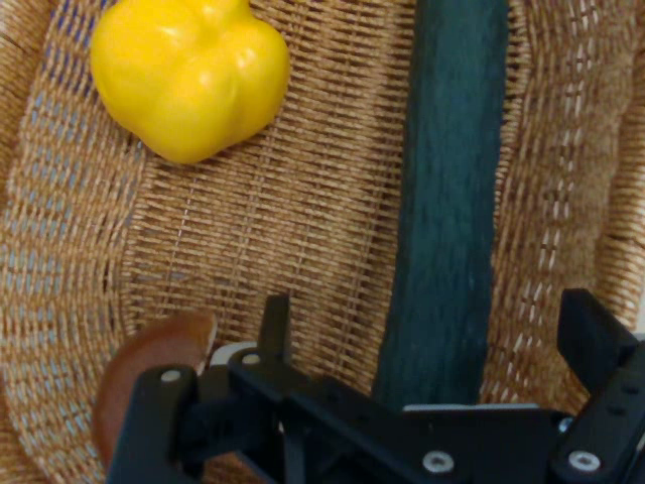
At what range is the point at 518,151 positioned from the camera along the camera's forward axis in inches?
10.48

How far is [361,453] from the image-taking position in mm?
102

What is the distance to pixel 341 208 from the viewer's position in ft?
0.929

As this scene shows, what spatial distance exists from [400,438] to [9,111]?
0.804 feet

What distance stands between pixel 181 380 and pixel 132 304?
17.9 centimetres

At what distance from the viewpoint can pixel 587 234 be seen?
8.65 inches

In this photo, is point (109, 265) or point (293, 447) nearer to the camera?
point (293, 447)

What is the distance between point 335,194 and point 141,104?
9.5cm

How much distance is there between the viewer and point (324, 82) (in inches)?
11.54

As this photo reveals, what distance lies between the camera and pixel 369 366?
0.881ft

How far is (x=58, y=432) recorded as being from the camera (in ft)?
0.869

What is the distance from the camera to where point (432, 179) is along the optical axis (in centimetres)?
22.9

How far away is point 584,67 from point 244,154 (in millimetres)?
155

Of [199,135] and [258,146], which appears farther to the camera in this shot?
[258,146]

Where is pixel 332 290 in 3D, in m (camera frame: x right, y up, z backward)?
(0.004, -0.023, -0.278)

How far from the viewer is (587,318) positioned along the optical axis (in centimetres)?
16.2

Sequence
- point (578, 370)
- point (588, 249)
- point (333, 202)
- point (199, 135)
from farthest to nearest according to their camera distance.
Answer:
1. point (333, 202)
2. point (199, 135)
3. point (588, 249)
4. point (578, 370)

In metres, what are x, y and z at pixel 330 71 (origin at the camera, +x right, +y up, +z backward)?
(0.003, 0.082, -0.293)

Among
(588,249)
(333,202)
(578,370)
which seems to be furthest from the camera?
(333,202)

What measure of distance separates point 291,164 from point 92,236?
0.103m

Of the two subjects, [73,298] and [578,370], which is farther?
[73,298]

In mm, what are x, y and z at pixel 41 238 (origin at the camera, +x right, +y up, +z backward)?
(-131, 1, -286)
